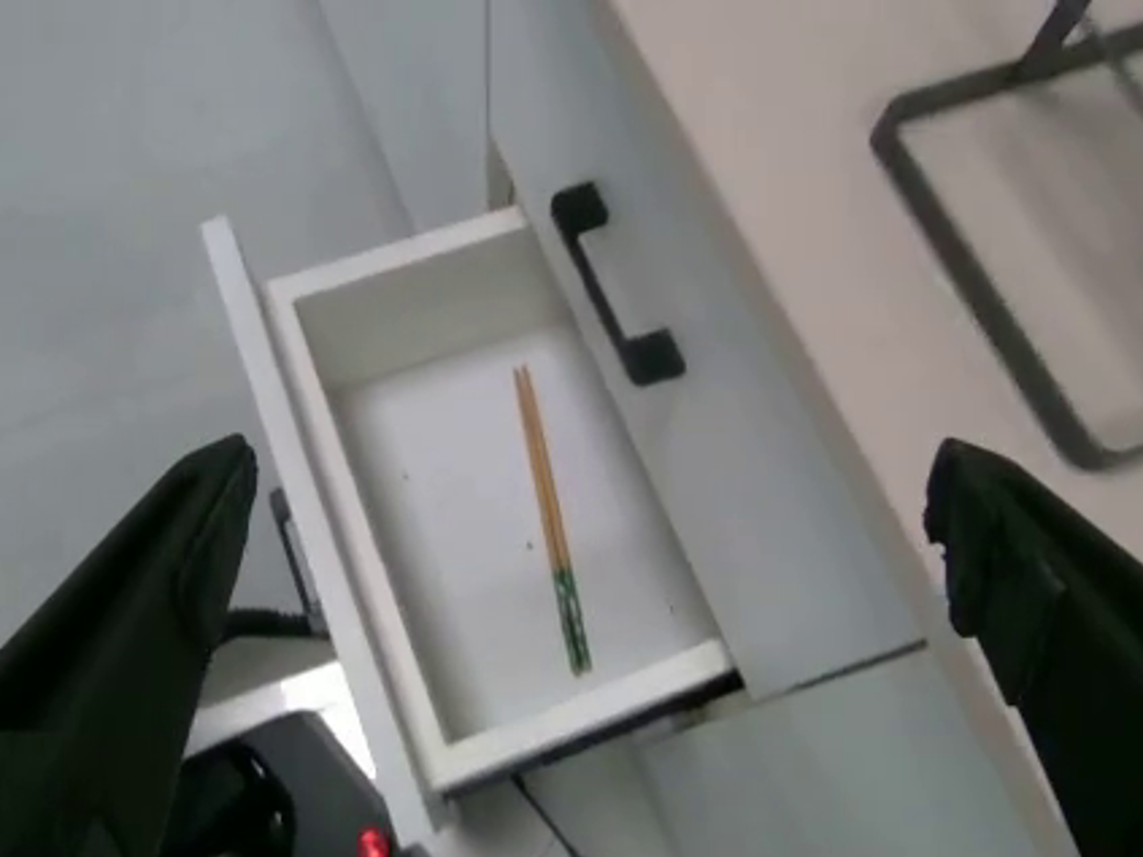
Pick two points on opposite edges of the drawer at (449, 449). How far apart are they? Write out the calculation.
Real span ≈ 32.9 cm
Edges: (373, 251), (563, 746)
Span in pixels = √((563 − 373)² + (746 − 251)²) = 530 px
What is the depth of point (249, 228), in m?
1.132
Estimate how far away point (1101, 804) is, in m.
0.089
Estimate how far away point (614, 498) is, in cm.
65.8
